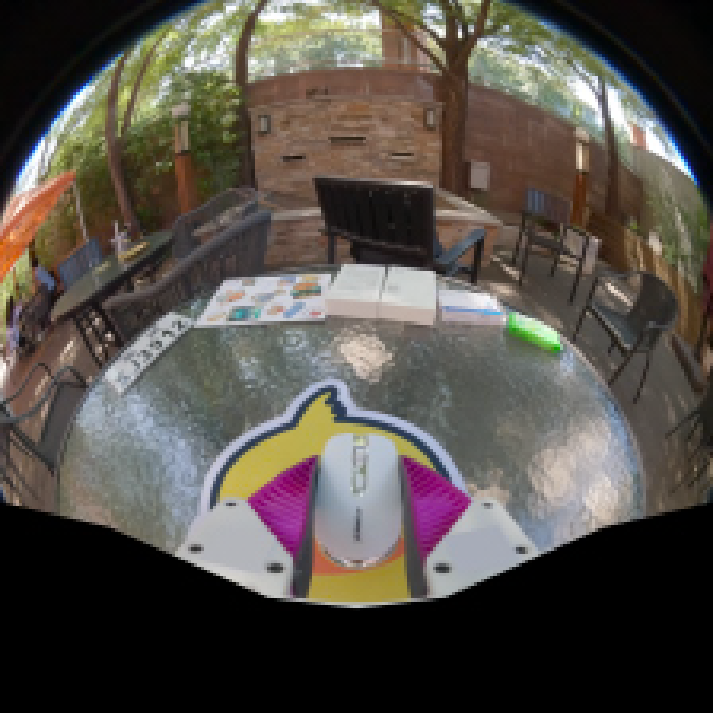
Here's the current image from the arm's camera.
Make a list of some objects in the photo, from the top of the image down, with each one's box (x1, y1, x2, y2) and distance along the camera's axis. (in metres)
1. black metal chair: [315, 175, 487, 283]; 0.838 m
2. black metal chair: [512, 188, 589, 302]; 1.864 m
3. black metal chair: [102, 210, 271, 341]; 0.666 m
4. white box: [325, 264, 385, 318]; 0.388 m
5. white box: [379, 267, 436, 325]; 0.384 m
6. sticker sheet: [194, 274, 331, 328]; 0.426 m
7. white box: [439, 290, 506, 325]; 0.380 m

